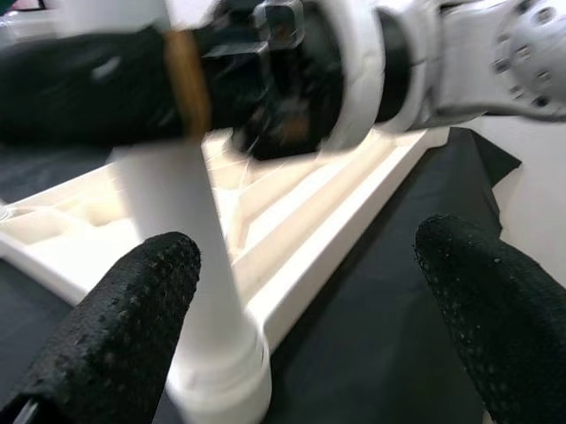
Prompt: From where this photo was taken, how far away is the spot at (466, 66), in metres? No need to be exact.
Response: 0.15 metres

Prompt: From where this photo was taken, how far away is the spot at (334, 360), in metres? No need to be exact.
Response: 0.22 metres

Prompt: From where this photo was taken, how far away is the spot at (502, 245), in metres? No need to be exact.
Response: 0.08 metres

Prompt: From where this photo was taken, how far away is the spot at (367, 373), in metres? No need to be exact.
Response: 0.21 metres

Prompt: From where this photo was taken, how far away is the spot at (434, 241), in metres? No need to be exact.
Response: 0.09 metres

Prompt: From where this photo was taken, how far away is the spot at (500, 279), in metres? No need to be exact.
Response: 0.07 metres

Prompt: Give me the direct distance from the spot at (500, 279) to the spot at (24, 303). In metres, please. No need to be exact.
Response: 0.33 metres

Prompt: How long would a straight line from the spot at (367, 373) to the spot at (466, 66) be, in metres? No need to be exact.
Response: 0.17 metres

